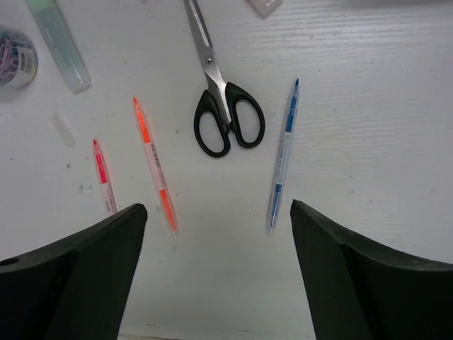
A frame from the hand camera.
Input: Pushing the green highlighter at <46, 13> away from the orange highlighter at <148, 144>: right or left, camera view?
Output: left
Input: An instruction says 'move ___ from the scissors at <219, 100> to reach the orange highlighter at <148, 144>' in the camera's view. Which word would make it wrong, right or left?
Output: right
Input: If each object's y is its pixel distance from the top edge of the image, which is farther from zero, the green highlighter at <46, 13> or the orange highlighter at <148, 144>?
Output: the orange highlighter
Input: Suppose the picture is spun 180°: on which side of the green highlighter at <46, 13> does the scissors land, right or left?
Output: left
